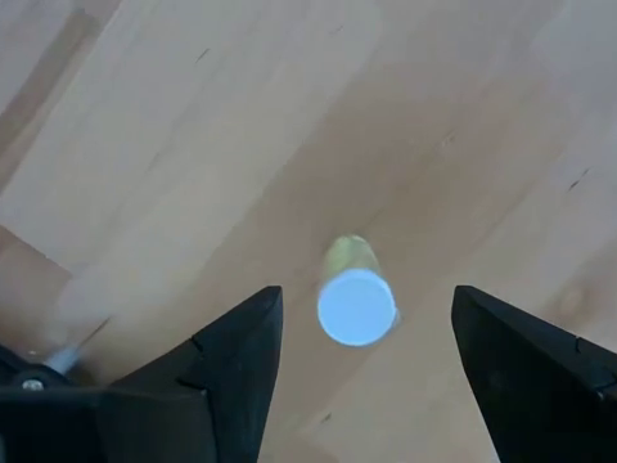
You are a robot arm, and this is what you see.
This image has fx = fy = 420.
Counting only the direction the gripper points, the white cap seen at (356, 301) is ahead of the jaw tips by 3 cm.
